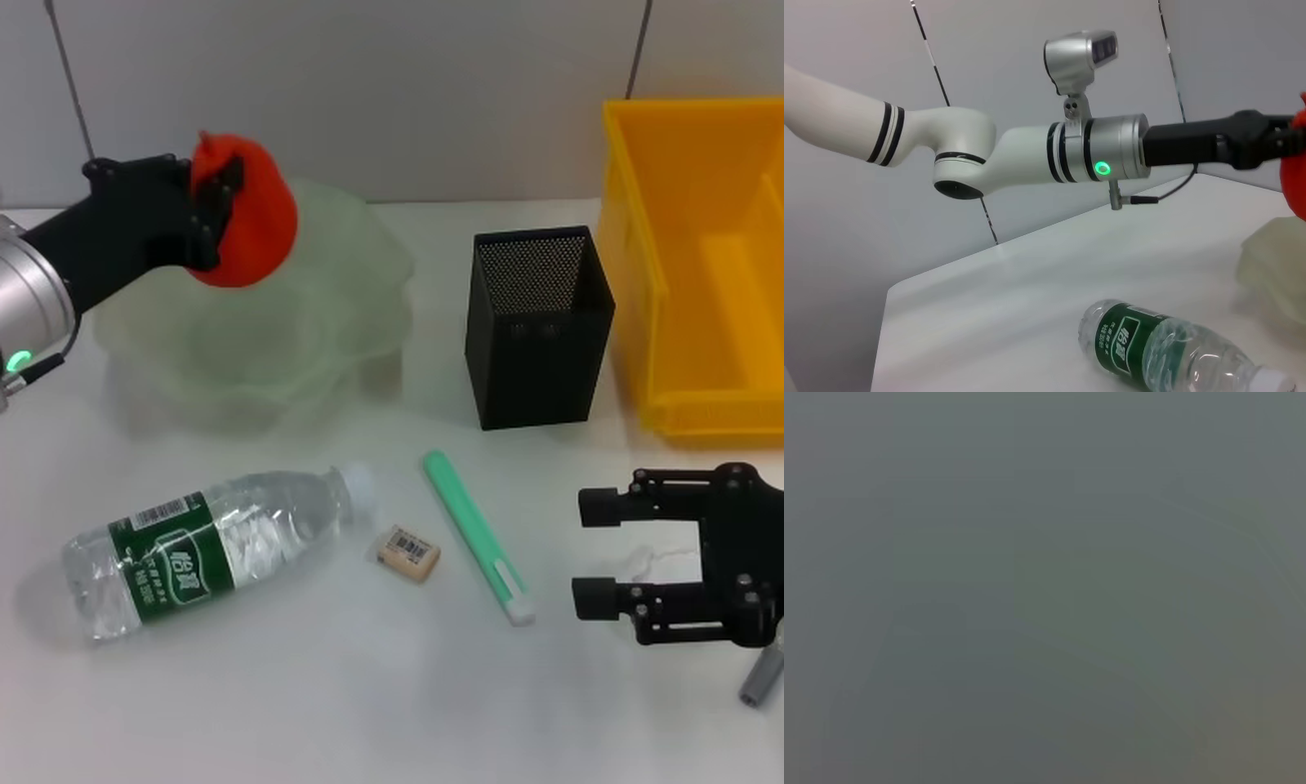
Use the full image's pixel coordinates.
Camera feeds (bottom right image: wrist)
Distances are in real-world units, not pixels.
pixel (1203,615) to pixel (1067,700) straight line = 67mm.
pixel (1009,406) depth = 337mm.
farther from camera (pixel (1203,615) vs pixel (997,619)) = Pixel (1203,615).
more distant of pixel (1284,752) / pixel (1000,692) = Pixel (1284,752).
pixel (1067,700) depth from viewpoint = 360mm.
